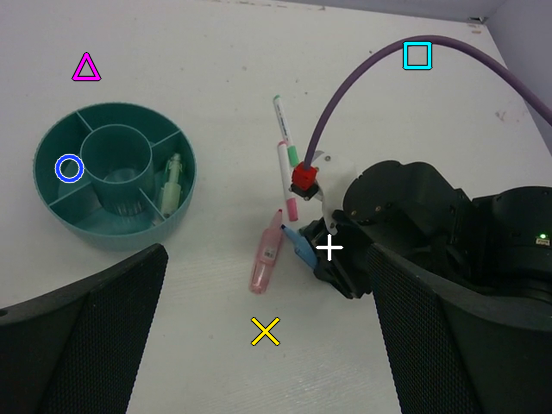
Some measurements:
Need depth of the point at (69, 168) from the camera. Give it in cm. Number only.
37.9
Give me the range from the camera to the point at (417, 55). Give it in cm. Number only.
68.3
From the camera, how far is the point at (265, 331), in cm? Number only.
41.0
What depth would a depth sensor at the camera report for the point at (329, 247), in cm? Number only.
33.6
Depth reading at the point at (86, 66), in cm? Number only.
46.0
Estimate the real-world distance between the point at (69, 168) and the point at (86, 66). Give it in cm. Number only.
17.3
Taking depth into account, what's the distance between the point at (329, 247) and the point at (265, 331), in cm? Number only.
15.0
